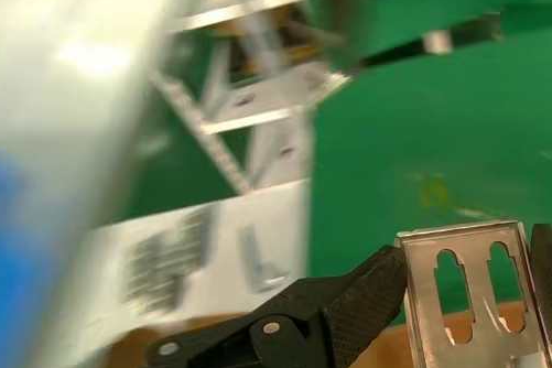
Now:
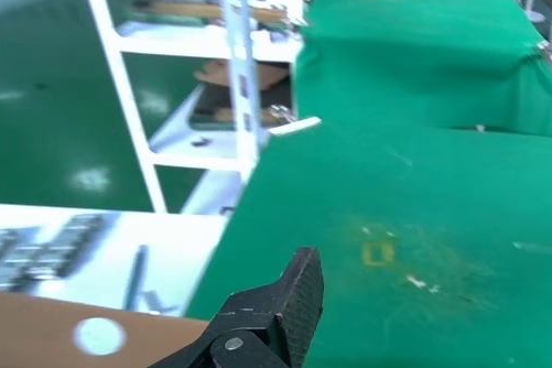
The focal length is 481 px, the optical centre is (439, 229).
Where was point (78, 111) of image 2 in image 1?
hidden
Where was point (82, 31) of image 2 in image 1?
hidden
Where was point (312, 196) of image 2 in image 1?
[365, 156]
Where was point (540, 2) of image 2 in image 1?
out of view
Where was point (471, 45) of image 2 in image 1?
out of view
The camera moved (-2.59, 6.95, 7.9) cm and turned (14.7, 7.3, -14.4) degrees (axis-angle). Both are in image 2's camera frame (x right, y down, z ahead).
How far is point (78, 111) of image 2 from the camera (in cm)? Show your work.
Same point in image 1: hidden, so can't triangulate
Depth by eye ~ 211.7 cm
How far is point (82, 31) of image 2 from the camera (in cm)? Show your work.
Same point in image 1: hidden, so can't triangulate
Depth by eye ~ 279.7 cm
